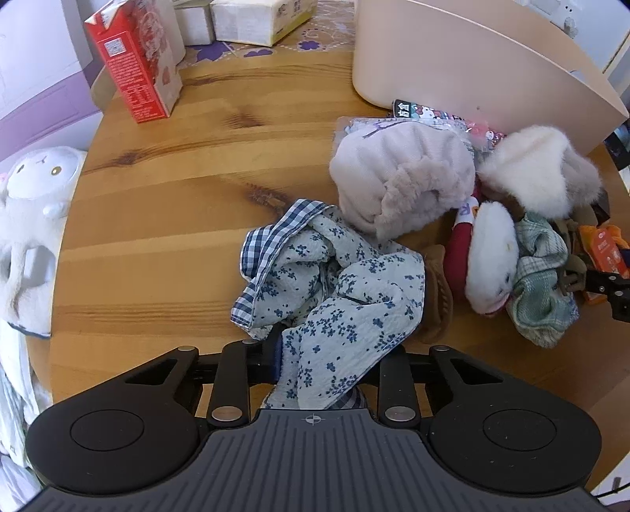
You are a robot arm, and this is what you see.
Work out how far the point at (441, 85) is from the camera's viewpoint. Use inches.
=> About 7.4 inches from the camera.
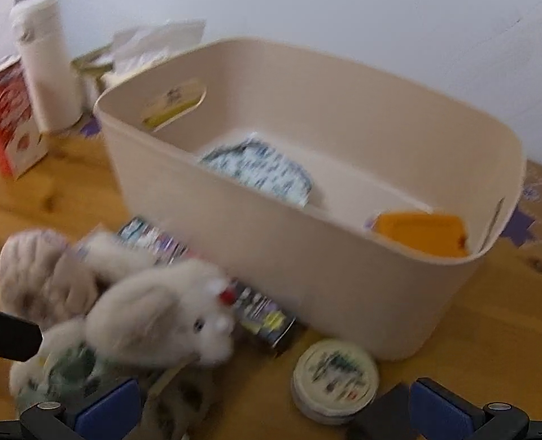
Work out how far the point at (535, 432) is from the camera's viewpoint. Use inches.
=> About 2.8 inches from the camera.
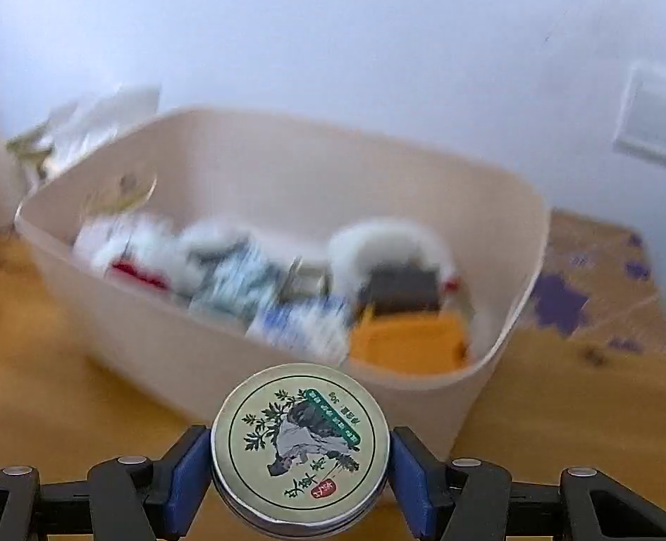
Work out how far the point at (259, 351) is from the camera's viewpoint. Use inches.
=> About 8.2 inches from the camera.
